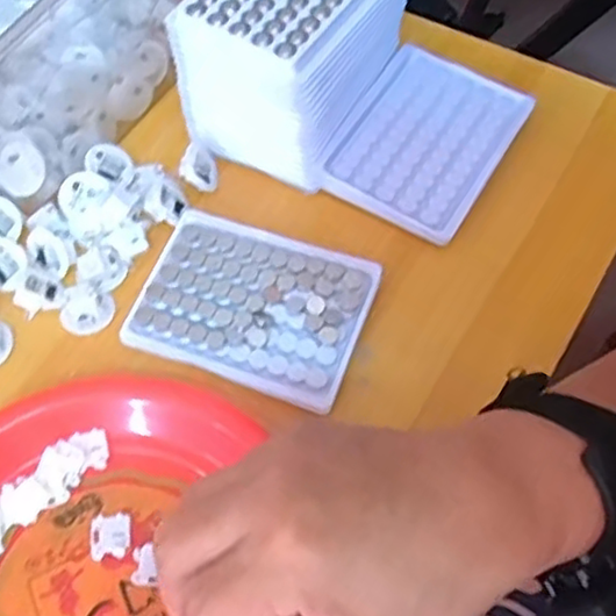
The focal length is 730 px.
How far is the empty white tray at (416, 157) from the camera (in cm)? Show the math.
Edges: (464, 67), (385, 220)
True span: about 11.1 cm
Span in pixels = sqrt((464 - 385)^2 + (220 - 67)^2) = 172 px
Distance from the camera = focal length * true span / span in pixels = 730 * 11.1 / 172 = 47.1 cm
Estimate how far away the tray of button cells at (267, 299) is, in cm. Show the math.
Edges: (153, 268), (358, 340)
True span: about 12.7 cm
Span in pixels = sqrt((358 - 153)^2 + (340 - 268)^2) = 217 px
Distance from the camera = focal length * true span / span in pixels = 730 * 12.7 / 217 = 42.7 cm
